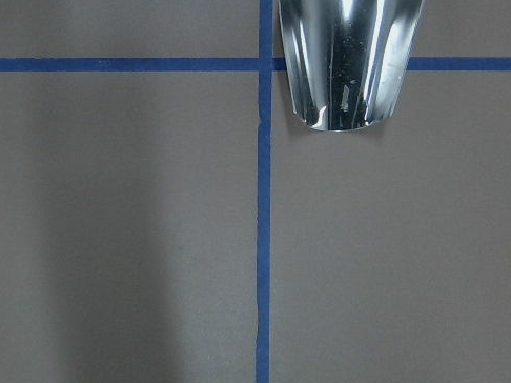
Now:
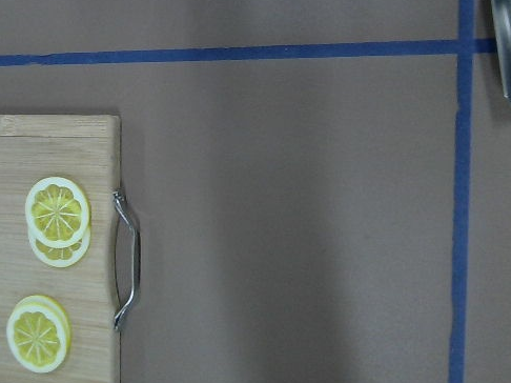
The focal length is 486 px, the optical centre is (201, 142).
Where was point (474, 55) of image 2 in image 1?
[273, 72]
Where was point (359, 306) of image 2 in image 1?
[175, 317]
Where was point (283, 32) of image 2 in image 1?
[96, 44]
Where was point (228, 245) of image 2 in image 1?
[43, 265]
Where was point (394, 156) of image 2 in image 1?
[205, 168]
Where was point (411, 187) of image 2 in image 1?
[220, 198]
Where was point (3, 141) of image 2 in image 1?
out of view
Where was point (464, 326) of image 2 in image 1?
[269, 326]
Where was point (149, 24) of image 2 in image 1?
out of view
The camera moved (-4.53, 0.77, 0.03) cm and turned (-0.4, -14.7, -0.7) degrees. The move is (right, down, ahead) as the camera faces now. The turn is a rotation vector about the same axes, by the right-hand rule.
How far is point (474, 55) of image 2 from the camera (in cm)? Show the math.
Match in image 1: (273, 72)
Lens distortion: small
Without the rotation = (273, 72) rotated by (0.4, 14.7, 0.7) degrees = (410, 65)
Shift in x = 410 - 474 = -64 px
Pixels from centre = 410 - 201 = 209 px
Depth = (focal length × move right - pixels from centre × move ahead) / shift = (486 × (-4.53) - 209 × 0.03) / (-64) = (-2201.58 - 6.27) / (-64) = -2207.85 / (-64) = 34.5 cm
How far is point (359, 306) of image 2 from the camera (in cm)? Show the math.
Match in image 1: (175, 317)
Lens distortion: small
Without the rotation = (175, 317) rotated by (0.4, 14.7, 0.7) degrees = (299, 317)
Shift in x = 299 - 359 = -60 px
Pixels from centre = 299 - 201 = 98 px
Depth = (focal length × move right - pixels from centre × move ahead) / shift = (486 × (-4.53) - 98 × 0.03) / (-60) = (-2201.58 - 2.94) / (-60) = -2204.52 / (-60) = 36.7 cm
